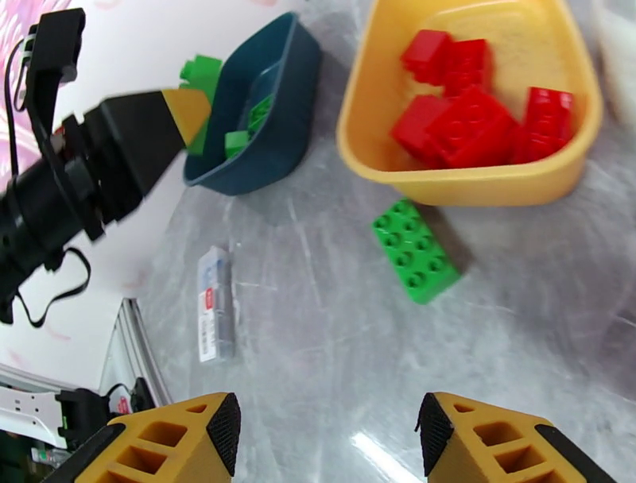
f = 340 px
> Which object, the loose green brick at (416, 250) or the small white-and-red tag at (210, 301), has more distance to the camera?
small white-and-red tag
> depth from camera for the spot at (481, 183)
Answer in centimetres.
14.2
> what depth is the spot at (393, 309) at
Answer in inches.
8.6
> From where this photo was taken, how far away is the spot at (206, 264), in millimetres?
356
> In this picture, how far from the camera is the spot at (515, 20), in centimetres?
20.6
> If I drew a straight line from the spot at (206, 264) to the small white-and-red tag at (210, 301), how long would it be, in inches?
1.9
